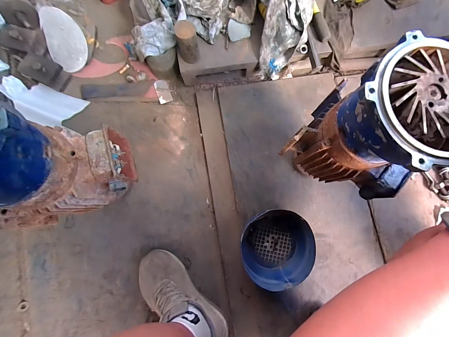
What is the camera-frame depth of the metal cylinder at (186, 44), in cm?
58.5
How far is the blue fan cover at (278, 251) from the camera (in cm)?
60.8
